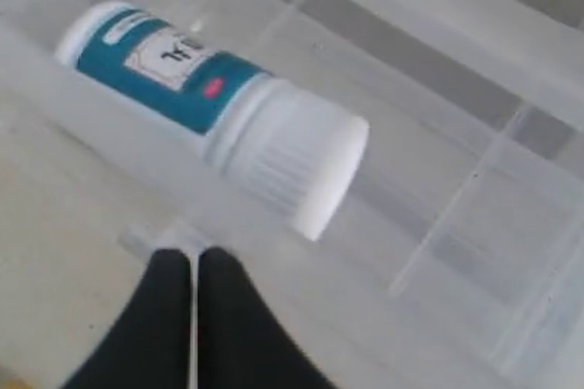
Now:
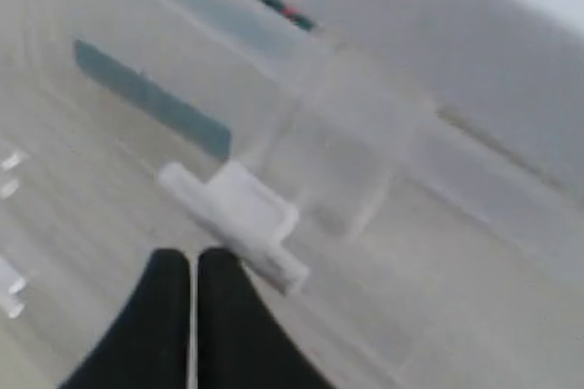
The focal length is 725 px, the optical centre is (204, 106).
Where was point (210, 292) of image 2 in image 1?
on the gripper
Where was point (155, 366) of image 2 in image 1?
on the gripper
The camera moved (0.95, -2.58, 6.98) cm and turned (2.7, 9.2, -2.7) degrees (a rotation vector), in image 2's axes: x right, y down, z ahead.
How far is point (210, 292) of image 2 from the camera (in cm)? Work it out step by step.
In image 1: it moves with the camera, so can't triangulate
Estimated depth ≈ 9.9 cm
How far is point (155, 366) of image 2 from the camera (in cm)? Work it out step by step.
In image 1: it moves with the camera, so can't triangulate
Estimated depth ≈ 8.1 cm
